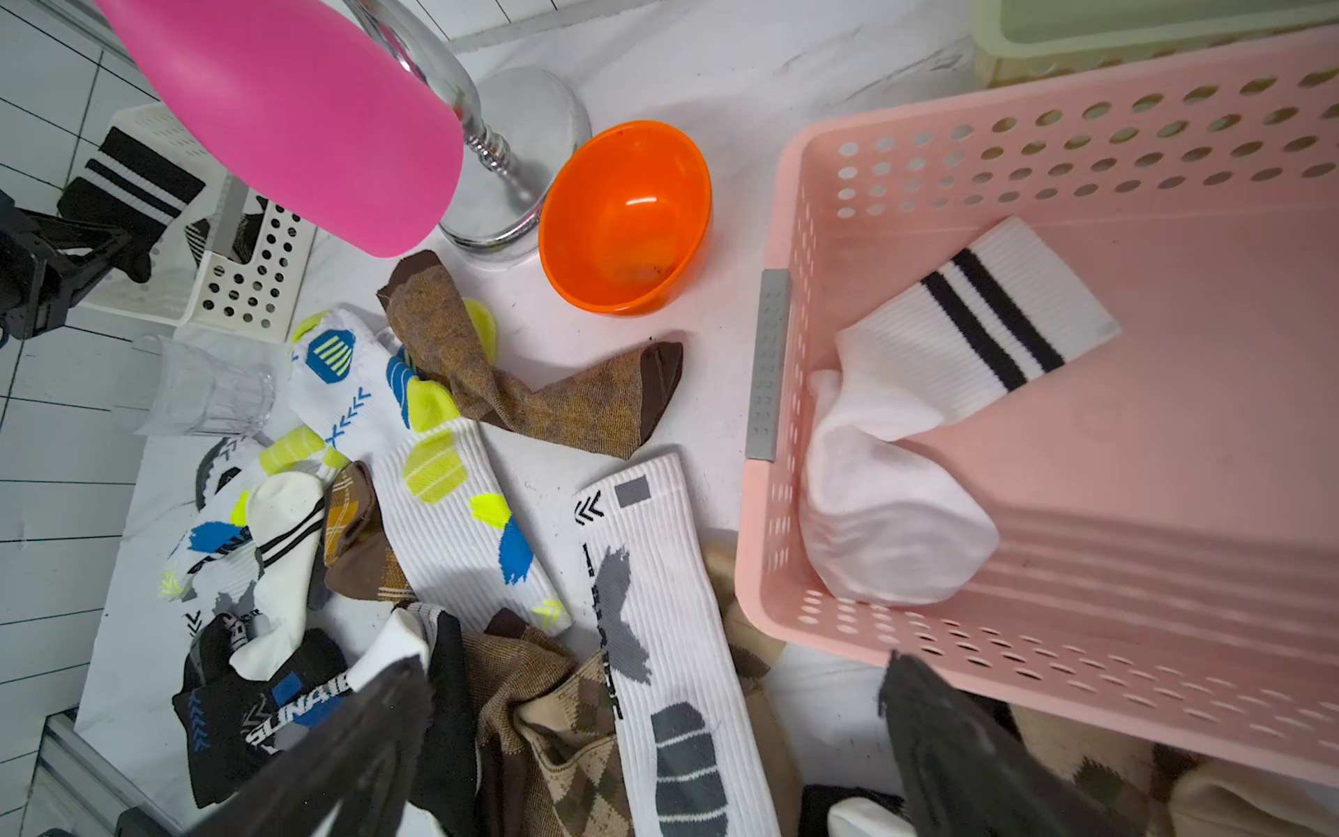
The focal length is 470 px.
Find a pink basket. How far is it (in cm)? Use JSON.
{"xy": [1087, 639], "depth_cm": 21.1}
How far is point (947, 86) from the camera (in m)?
0.274
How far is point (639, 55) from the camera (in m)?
0.362
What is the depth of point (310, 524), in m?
0.383
